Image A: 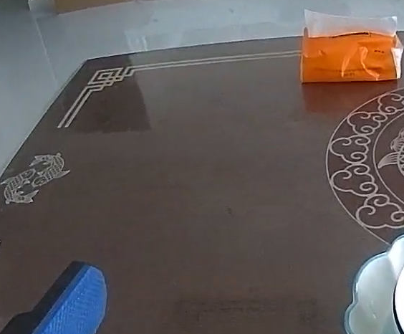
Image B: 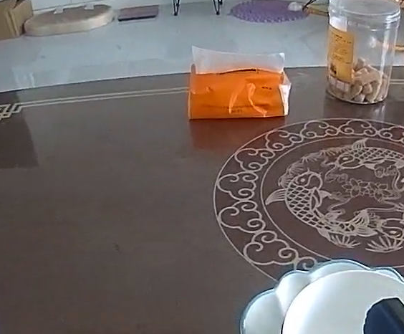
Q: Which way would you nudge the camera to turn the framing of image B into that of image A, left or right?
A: left
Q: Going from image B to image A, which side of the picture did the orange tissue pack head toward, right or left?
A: right
